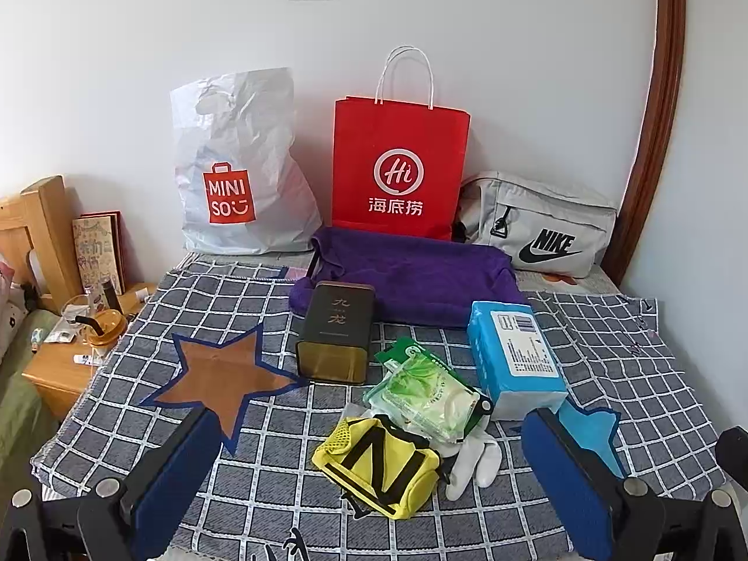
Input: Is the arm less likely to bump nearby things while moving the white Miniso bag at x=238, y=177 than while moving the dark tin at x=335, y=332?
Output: no
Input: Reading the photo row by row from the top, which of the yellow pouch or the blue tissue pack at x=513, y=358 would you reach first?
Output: the blue tissue pack
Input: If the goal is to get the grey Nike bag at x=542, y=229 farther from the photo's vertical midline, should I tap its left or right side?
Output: left
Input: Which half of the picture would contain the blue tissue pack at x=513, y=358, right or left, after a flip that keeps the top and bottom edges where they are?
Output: left
